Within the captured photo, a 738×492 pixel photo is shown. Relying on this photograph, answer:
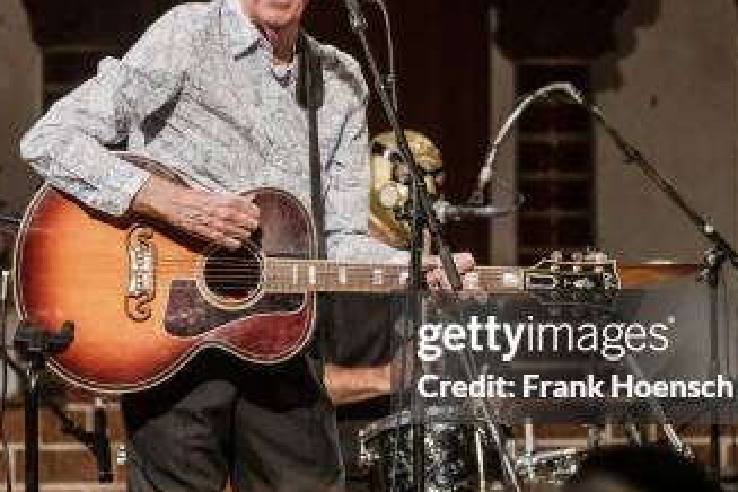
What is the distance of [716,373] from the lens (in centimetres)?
1046

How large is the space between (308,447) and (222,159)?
27.4 inches

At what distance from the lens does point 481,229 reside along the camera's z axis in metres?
17.0

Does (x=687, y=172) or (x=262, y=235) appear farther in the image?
(x=687, y=172)

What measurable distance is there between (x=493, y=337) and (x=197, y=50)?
3.18 feet

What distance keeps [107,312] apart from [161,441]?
1.31ft

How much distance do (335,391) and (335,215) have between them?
10.6 feet

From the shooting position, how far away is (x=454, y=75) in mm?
17183

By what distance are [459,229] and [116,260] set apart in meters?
7.06

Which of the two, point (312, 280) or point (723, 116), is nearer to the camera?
point (312, 280)

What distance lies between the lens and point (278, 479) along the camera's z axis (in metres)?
9.61

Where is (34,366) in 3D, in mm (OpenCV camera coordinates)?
(-770, 279, 9794)

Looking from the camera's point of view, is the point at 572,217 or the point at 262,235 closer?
the point at 262,235

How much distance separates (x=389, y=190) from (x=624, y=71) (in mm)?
3277

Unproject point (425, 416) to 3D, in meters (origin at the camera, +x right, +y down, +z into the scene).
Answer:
(0.15, 0.45, 11.14)

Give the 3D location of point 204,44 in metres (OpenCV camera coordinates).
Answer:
(-0.38, -0.46, 9.76)

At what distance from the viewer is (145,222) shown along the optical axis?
9.80m

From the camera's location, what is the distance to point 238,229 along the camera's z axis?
962 cm

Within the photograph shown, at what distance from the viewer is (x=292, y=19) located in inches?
386

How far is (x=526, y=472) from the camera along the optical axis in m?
12.5

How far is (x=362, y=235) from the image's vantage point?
10.0 m
